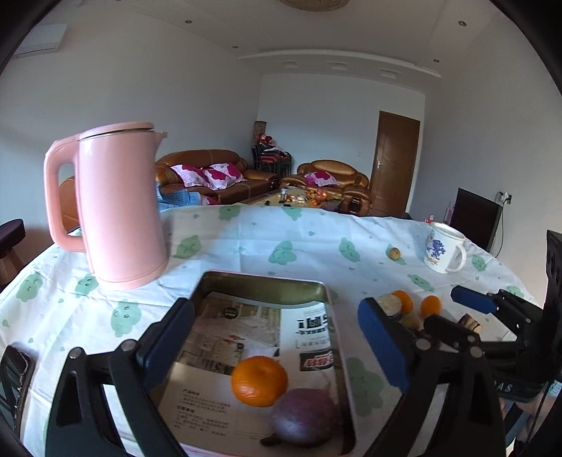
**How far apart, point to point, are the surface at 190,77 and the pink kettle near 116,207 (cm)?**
332.6 centimeters

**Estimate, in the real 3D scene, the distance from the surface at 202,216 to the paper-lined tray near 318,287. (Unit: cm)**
27.2 centimeters

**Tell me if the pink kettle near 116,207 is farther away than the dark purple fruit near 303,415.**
yep

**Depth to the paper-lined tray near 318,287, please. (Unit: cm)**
25.1 centimeters

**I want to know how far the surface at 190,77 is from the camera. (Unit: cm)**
231.1 centimeters

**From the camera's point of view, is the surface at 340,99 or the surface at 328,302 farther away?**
the surface at 340,99

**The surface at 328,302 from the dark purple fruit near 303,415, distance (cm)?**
13.2 centimeters

